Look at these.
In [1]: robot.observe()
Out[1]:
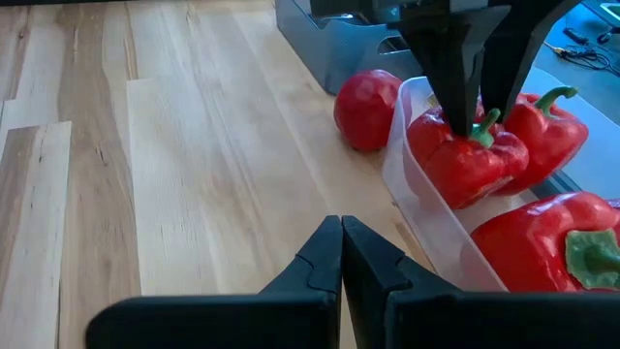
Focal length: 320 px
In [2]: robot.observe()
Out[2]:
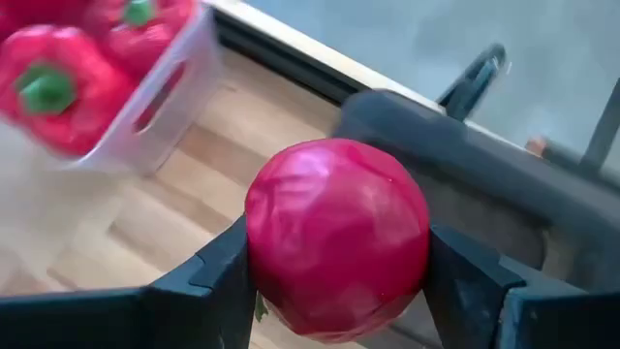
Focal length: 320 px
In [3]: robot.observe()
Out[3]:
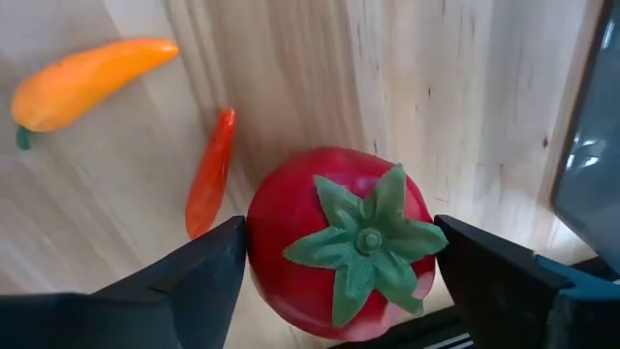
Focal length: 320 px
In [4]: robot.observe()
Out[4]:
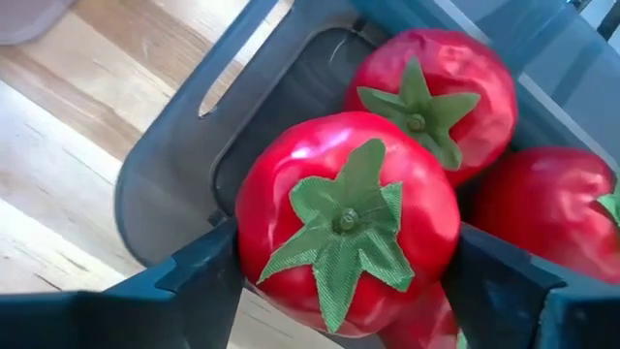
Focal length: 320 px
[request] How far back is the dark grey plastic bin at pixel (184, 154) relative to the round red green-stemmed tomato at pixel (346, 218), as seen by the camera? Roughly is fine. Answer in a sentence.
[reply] Subtracting the depth of the round red green-stemmed tomato at pixel (346, 218) from that of the dark grey plastic bin at pixel (184, 154) gives 8 centimetres.
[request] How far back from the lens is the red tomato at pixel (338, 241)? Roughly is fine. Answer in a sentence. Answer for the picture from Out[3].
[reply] The red tomato at pixel (338, 241) has a depth from the camera of 8 centimetres.
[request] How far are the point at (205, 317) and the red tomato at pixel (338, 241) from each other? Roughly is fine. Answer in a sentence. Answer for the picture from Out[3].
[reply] From the point at (205, 317) to the red tomato at pixel (338, 241) it is 4 centimetres.
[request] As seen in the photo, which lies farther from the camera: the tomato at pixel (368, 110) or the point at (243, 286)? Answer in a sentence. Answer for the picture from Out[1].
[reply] For the tomato at pixel (368, 110) versus the point at (243, 286), the deeper object is the tomato at pixel (368, 110).
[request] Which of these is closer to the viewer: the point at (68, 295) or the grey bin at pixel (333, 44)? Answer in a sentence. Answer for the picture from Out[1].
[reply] In the depth comparison of the point at (68, 295) and the grey bin at pixel (333, 44), the closer one is the point at (68, 295).
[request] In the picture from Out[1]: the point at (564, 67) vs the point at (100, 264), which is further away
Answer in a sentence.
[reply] Ranking the point at (564, 67) and the point at (100, 264) by depth, the farther comes out as the point at (564, 67).
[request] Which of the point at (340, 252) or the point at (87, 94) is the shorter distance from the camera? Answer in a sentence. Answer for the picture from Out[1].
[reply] Looking at the point at (340, 252) and the point at (87, 94), the camera sits closer to the point at (340, 252).
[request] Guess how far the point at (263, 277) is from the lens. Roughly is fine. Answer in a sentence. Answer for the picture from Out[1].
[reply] The distance between the lens and the point at (263, 277) is 21 centimetres.
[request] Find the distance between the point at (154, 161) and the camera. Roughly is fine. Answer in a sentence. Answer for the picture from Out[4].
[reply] The z-distance from the camera to the point at (154, 161) is 16 centimetres.
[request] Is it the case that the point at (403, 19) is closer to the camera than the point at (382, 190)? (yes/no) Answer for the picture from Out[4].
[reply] no
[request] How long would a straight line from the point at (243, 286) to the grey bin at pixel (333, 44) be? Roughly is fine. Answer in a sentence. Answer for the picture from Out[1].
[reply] The distance of the point at (243, 286) from the grey bin at pixel (333, 44) is about 21 centimetres.
